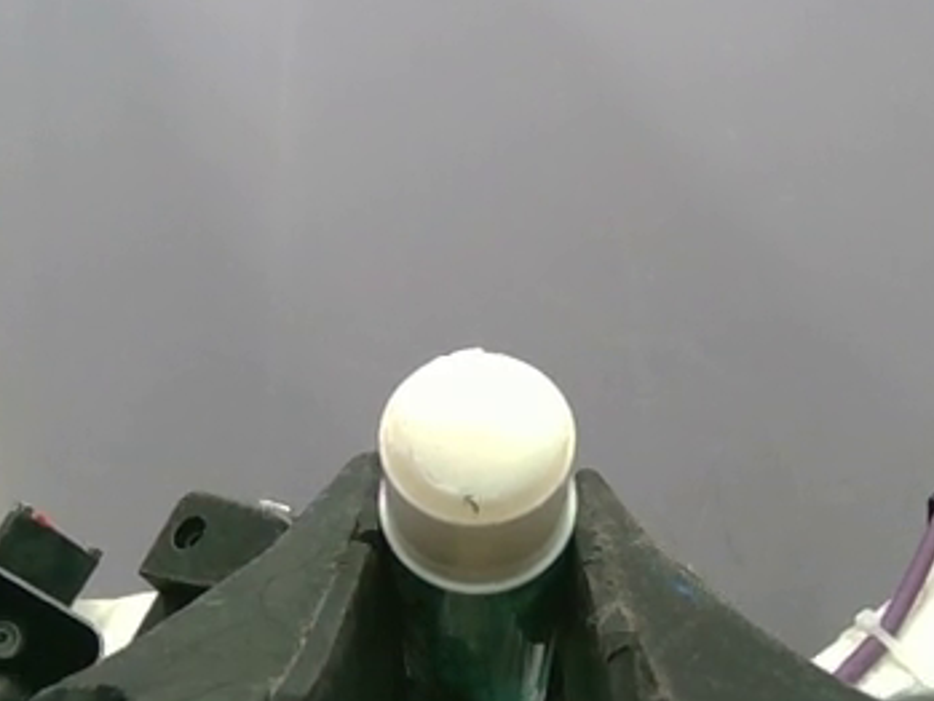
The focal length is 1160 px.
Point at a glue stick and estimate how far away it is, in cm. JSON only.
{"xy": [480, 507], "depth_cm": 10.7}
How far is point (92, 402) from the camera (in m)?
0.867
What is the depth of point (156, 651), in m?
0.087
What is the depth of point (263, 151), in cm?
78.4
